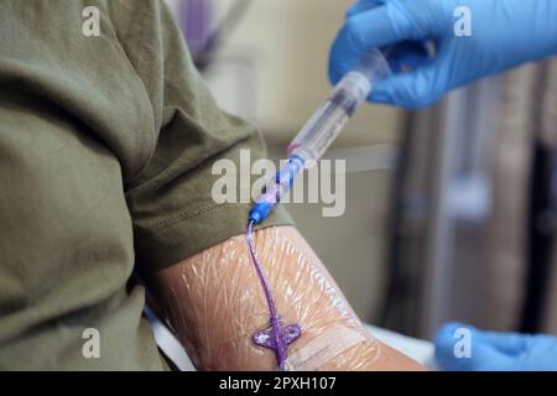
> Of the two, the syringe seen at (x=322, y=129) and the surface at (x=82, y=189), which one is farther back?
the syringe seen at (x=322, y=129)
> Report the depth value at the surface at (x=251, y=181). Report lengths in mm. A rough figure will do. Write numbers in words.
five hundred forty-three millimetres
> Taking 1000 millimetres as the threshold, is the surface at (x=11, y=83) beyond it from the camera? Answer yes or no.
no
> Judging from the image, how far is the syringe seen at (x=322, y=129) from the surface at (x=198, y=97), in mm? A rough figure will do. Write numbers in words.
ninety-one millimetres
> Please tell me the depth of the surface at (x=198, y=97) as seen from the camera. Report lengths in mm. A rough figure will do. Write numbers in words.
five hundred forty-five millimetres
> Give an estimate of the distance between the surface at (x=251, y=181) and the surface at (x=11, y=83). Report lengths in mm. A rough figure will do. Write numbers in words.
one hundred thirty-nine millimetres
